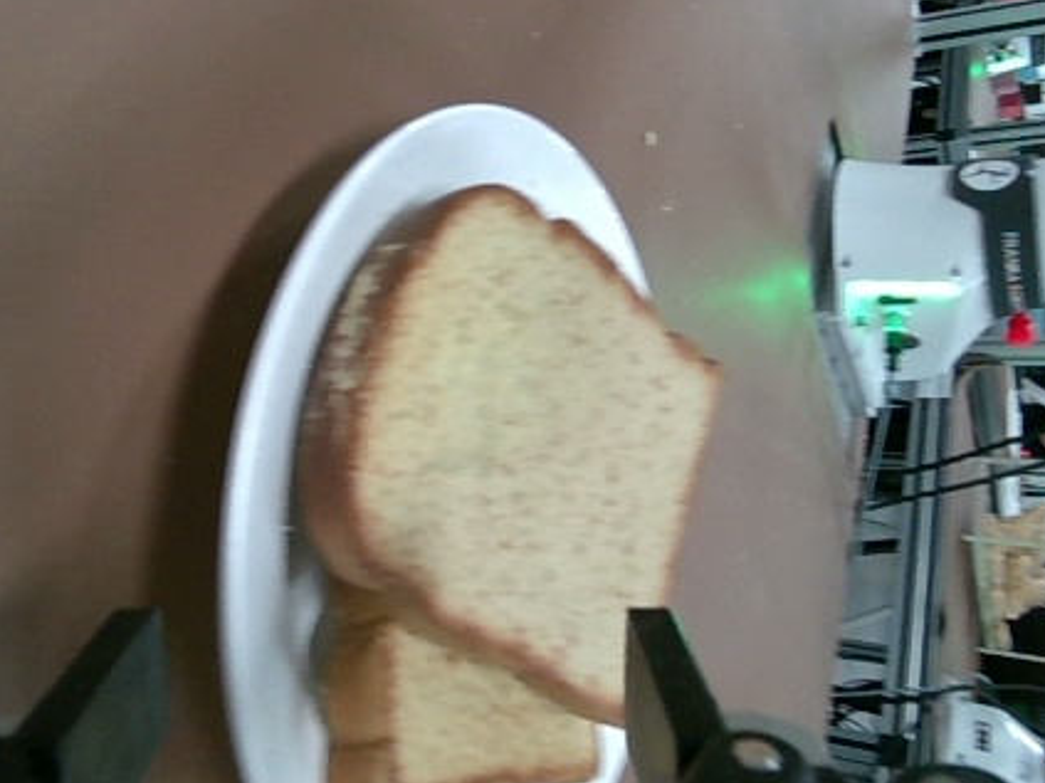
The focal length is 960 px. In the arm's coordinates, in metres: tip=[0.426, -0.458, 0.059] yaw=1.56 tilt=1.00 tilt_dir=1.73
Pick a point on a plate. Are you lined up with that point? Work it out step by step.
Plate: at (258, 529)
Going straight down, the gripper lands at: (127, 587)
Gap right in the picture ~ 0.016 m
Gap up in the picture ~ 0.011 m
Picture right, in the arm's axes = (cos(yaw), sin(yaw)) = (cos(1.56), sin(1.56)) = (0.011, 1.000)
Picture up, in the arm's axes = (-sin(yaw), cos(yaw)) = (-1.000, 0.011)
Move = gap right * picture right + gap up * picture up = 0.016 * (0.011, 1.000) + 0.011 * (-1.000, 0.011) = (-0.011, 0.016) m
Goal = tip + move = (0.426, -0.458) + (-0.011, 0.016) = (0.415, -0.442) m
Length of the move = sqrt((-0.011)**2 + 0.016**2) = 0.019 m
Lined up (within 0.02 m)? 0.019 < 0.02, so yes
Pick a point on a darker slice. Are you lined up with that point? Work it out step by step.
Darker slice: at (453, 737)
Going straight down, the gripper lands at: (127, 587)
Gap right in the picture ~ 0.071 m
Gap up in the picture ~ -0.049 m
Picture right, in the arm's axes = (cos(yaw), sin(yaw)) = (cos(1.56), sin(1.56)) = (0.011, 1.000)
Picture up, in the arm's axes = (-sin(yaw), cos(yaw)) = (-1.000, 0.011)
Move = gap right * picture right + gap up * picture up = 0.071 * (0.011, 1.000) + (-0.049) * (-1.000, 0.011) = (0.050, 0.070) m
Goal = tip + move = (0.426, -0.458) + (0.050, 0.070) = (0.476, -0.388) m
Length of the move = sqrt(0.050**2 + 0.070**2) = 0.086 m
Lined up (within 0.02 m)? 0.086 >= 0.02, so no
